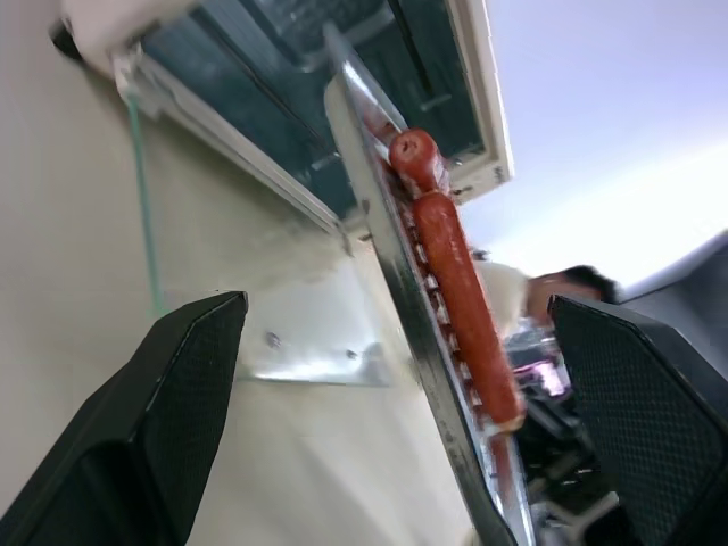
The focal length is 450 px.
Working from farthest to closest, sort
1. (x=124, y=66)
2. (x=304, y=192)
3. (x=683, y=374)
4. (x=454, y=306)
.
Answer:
(x=304, y=192)
(x=124, y=66)
(x=454, y=306)
(x=683, y=374)

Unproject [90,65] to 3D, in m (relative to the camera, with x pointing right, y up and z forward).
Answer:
(-0.132, 0.102, 0.215)

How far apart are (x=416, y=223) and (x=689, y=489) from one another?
111 millimetres

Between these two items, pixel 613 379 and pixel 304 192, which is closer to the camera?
pixel 613 379

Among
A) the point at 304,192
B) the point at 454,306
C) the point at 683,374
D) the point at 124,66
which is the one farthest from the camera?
the point at 304,192

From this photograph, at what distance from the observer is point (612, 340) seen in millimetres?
78

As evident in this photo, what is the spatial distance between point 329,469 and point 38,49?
0.847 feet

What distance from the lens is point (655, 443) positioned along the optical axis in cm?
6.6

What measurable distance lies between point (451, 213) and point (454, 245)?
0.012 metres

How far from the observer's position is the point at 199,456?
0.247 ft

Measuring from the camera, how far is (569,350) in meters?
0.095

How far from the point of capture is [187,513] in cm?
7.0

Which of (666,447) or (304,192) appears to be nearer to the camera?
(666,447)

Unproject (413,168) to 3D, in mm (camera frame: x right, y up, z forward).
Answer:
(19, 39, 165)

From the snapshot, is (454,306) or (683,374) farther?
(454,306)

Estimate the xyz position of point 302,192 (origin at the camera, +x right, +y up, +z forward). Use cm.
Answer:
(-5.0, 6.7, 36.8)

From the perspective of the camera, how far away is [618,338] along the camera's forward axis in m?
0.077

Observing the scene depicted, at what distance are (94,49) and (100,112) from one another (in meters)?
0.029

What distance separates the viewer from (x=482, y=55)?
0.311m

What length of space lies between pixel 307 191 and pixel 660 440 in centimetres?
34.0

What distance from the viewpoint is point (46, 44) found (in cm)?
19.8

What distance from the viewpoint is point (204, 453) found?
7.7 centimetres

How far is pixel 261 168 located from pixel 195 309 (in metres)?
0.247
